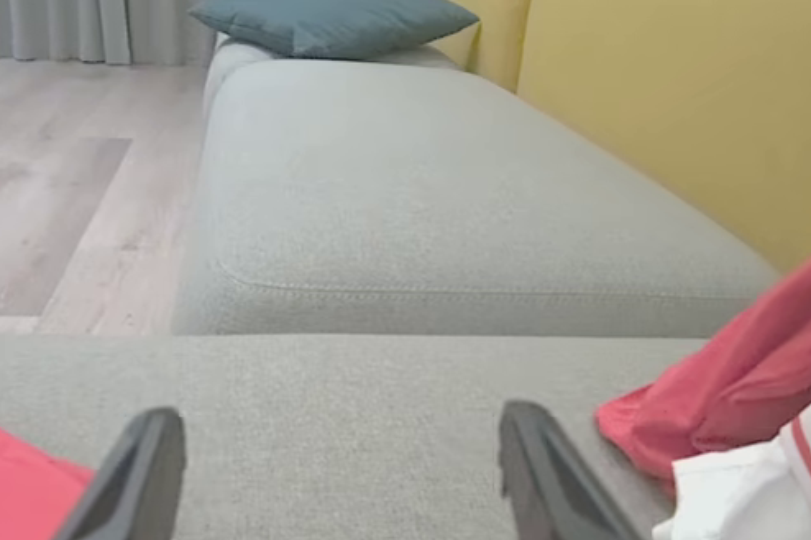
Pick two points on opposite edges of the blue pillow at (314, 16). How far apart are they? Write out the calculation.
Physical size ≈ 63.6 cm
Edge pixels: (192, 16), (475, 16)
Size in the image = 475 - 192 = 283 px
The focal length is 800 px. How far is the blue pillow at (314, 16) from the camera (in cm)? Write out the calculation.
Depth = focal length · physical size / size in the image = 800 · 63.6 / 283 = 179.8 cm
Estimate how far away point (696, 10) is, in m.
0.98
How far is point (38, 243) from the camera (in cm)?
157.6
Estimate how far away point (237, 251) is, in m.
0.69
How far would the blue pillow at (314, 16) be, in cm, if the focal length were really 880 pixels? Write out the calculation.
Depth = focal length · physical size / size in the image = 880 · 63.6 / 283 = 197.8 cm
